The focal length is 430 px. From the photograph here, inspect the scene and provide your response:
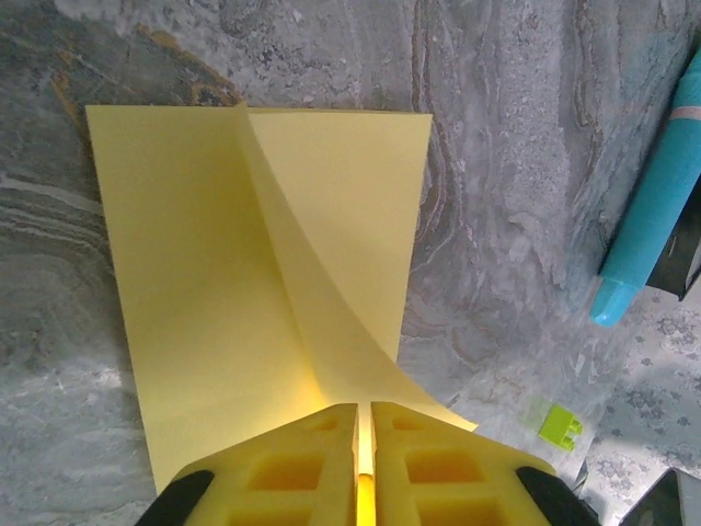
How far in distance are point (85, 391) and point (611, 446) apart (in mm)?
748

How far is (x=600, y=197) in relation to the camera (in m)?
0.30

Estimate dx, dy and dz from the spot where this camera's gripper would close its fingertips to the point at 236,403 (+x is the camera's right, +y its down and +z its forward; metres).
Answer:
(-0.036, 0.006, 0.031)

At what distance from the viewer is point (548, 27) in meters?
0.18

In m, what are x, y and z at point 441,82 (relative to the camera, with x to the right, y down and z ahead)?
(0.029, -0.062, 0.146)

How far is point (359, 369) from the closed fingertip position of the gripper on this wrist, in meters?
0.06

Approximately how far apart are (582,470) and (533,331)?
0.48 metres

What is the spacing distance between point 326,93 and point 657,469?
735 mm

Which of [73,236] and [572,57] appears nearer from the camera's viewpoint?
[73,236]

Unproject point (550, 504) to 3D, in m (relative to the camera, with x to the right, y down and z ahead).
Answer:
(0.025, 0.031, 0.055)

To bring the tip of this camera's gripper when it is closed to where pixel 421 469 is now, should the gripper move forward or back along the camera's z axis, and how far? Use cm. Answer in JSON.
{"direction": "back", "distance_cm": 2.1}

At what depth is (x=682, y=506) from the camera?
122 millimetres

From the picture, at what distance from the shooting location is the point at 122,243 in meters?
0.09

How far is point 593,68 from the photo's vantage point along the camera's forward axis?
8.81 inches

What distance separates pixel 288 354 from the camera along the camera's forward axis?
131 millimetres

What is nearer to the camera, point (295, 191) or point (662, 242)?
point (295, 191)

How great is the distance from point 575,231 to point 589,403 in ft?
1.02

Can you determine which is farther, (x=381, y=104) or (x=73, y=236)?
(x=381, y=104)

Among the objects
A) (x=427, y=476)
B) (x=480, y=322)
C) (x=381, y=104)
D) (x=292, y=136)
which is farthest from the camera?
(x=480, y=322)

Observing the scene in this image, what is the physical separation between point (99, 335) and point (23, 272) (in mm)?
21

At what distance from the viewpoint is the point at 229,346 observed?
116 millimetres

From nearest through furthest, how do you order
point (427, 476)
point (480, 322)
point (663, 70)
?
1. point (427, 476)
2. point (480, 322)
3. point (663, 70)

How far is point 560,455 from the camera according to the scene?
0.48 meters

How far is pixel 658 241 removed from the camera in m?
0.32

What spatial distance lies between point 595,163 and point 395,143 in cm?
19.2

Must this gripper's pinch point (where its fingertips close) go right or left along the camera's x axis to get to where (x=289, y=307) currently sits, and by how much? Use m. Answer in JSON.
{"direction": "left", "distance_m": 0.021}

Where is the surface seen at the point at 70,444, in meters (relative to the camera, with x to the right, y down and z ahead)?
(-0.066, 0.042, 0.098)
